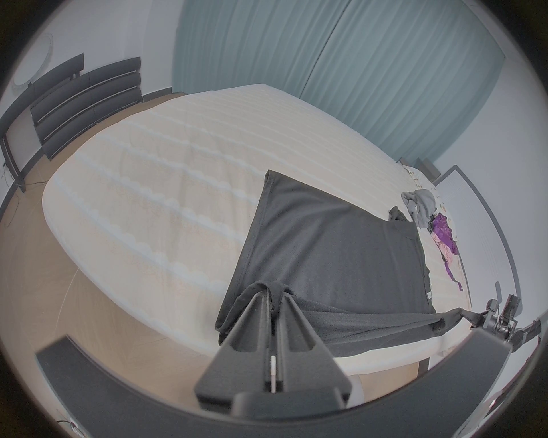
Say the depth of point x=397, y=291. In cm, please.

25.4

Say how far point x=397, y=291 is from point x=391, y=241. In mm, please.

139

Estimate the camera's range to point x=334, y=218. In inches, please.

11.8

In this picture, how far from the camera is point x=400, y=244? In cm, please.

35.3

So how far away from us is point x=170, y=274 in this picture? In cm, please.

15.4

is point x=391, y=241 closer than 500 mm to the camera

Yes

